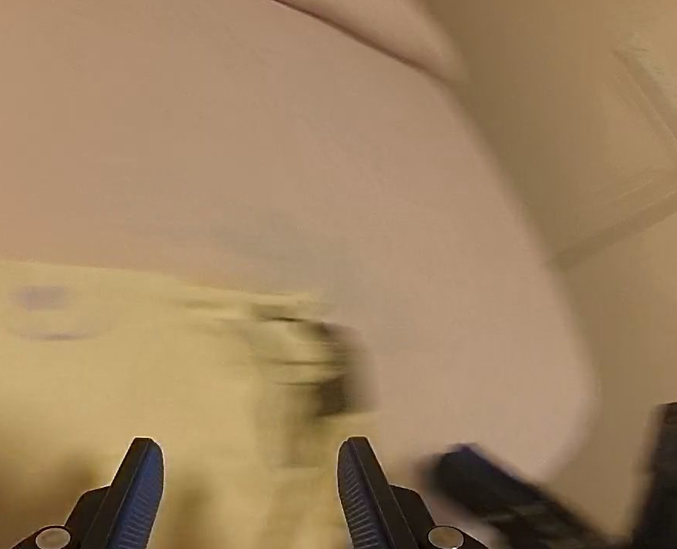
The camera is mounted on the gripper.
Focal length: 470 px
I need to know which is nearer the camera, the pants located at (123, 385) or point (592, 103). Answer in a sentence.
From the camera's viewpoint, the closer of the pants located at (123, 385) and point (592, 103) is the pants located at (123, 385).
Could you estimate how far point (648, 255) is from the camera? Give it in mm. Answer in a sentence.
The distance between the lens and point (648, 255) is 868 mm.
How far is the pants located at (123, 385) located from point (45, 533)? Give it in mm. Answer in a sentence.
The segment joining the pants located at (123, 385) and point (45, 533) has a length of 128 mm.
